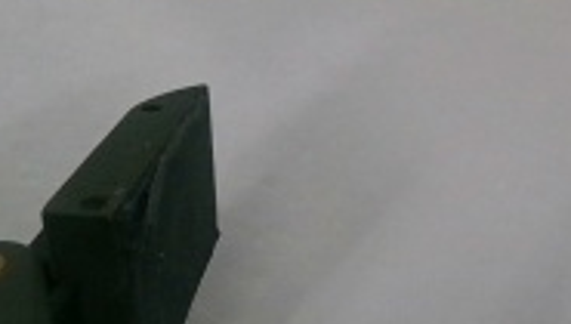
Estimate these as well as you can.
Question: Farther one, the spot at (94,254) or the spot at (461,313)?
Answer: The spot at (461,313).

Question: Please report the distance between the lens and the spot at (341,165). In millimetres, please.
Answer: 150 millimeters.

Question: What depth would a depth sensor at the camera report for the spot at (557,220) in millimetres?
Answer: 159 millimeters.

